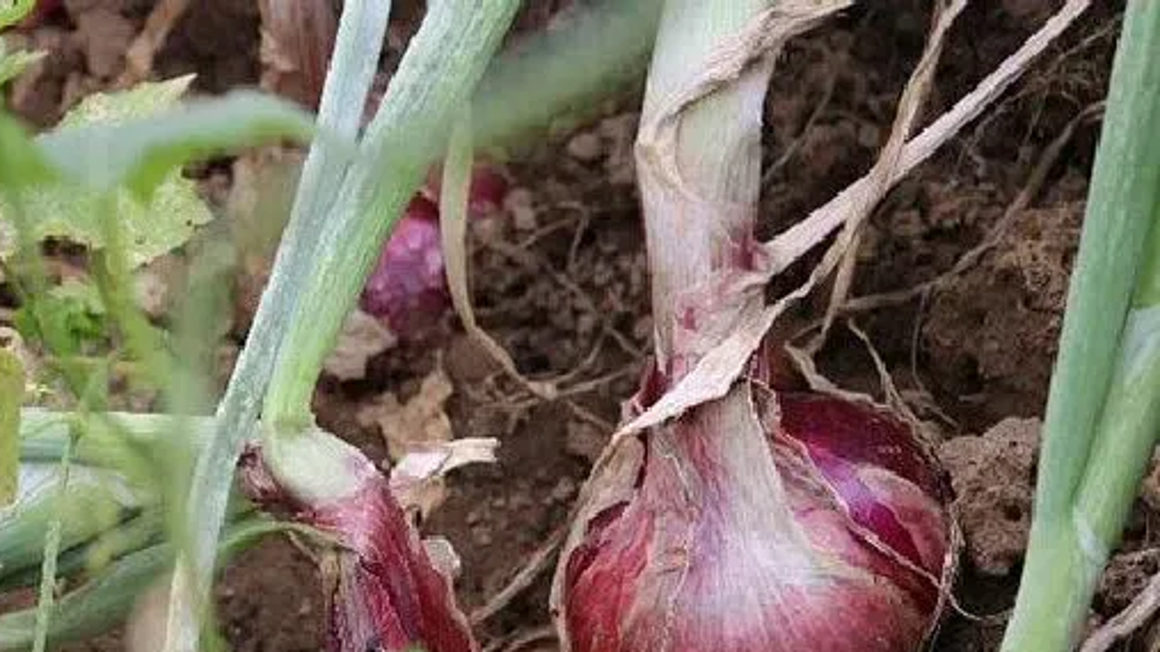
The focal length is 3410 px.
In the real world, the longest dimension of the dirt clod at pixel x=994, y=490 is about 2.7 centimeters.
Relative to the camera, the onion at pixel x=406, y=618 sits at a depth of 56.5 centimeters.
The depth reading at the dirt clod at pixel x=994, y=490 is 61.9 centimeters.
